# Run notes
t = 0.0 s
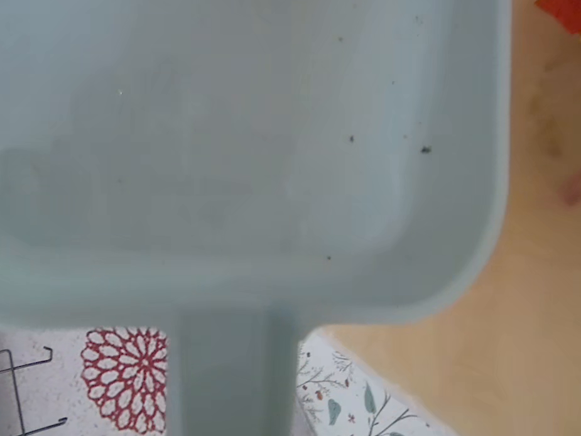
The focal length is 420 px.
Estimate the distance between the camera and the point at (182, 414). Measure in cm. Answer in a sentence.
Looking through the camera, the point at (182, 414) is about 6.5 cm away.

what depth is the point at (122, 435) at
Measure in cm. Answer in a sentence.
The estimated depth of the point at (122, 435) from the camera is 46.4 cm.

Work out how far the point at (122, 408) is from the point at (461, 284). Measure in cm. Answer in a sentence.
The Euclidean distance from the point at (122, 408) to the point at (461, 284) measures 50.4 cm.

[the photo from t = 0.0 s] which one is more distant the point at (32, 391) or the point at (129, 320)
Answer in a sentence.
Checking the point at (32, 391) against the point at (129, 320), the farther from the camera turns out to be the point at (32, 391).

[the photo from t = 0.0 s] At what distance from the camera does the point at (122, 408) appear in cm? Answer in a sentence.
The distance from the camera to the point at (122, 408) is 48.1 cm.

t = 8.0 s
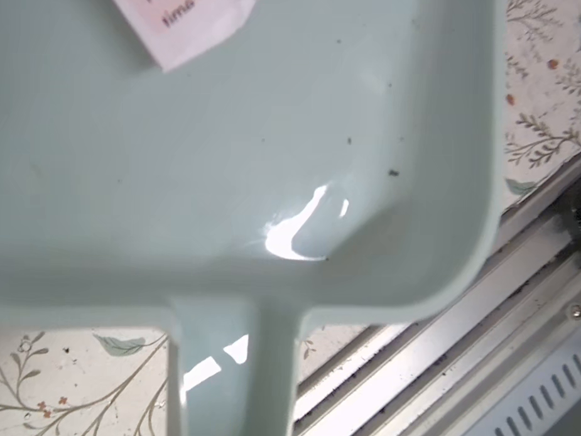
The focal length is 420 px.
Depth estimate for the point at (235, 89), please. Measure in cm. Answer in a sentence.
Along the camera's viewing axis, the point at (235, 89) is 9.4 cm out.

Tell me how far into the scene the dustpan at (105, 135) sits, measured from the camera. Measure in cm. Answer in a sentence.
Along the camera's viewing axis, the dustpan at (105, 135) is 8.3 cm out.

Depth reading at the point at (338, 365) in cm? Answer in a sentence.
The range from the camera to the point at (338, 365) is 26.9 cm.

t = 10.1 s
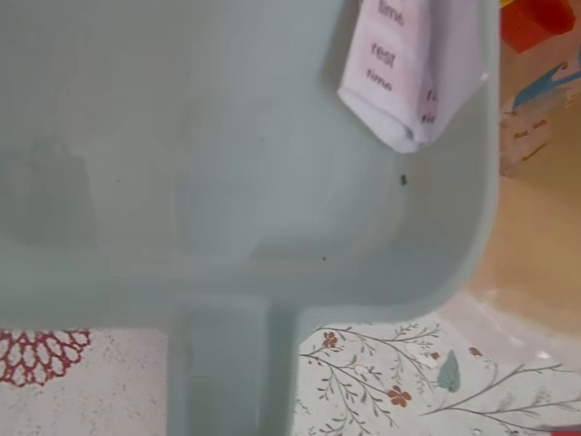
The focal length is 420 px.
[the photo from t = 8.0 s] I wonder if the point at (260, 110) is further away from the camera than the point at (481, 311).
No

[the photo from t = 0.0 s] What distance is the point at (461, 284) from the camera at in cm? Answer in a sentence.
By my estimate, the point at (461, 284) is 9.0 cm from the camera.

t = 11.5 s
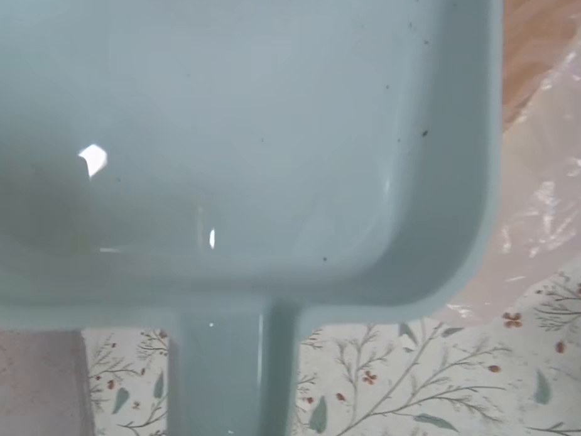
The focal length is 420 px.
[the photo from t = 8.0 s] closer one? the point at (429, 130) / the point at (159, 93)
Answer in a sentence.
The nearer to the camera, of the point at (429, 130) and the point at (159, 93), is the point at (159, 93).

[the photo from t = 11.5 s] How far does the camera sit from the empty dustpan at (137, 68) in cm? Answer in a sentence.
The distance from the camera to the empty dustpan at (137, 68) is 8.1 cm.

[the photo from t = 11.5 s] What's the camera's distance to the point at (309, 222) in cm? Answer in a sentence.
The distance between the lens and the point at (309, 222) is 10.0 cm.

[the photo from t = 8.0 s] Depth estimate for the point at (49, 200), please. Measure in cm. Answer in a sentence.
The estimated depth of the point at (49, 200) from the camera is 7.8 cm.

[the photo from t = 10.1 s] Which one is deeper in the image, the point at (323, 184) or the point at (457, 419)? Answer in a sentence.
Of the point at (457, 419) and the point at (323, 184), the more distant from the viewpoint is the point at (457, 419).

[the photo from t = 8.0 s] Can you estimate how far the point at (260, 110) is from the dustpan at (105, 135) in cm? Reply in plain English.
Straight-line distance, the dustpan at (105, 135) to the point at (260, 110): 3.4 cm.

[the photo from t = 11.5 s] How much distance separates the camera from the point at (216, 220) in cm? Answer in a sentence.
The point at (216, 220) sits 9.2 cm from the camera.

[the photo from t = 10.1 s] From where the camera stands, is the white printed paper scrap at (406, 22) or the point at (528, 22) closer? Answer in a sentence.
When the white printed paper scrap at (406, 22) and the point at (528, 22) are compared by distance to the camera, the closer is the white printed paper scrap at (406, 22).

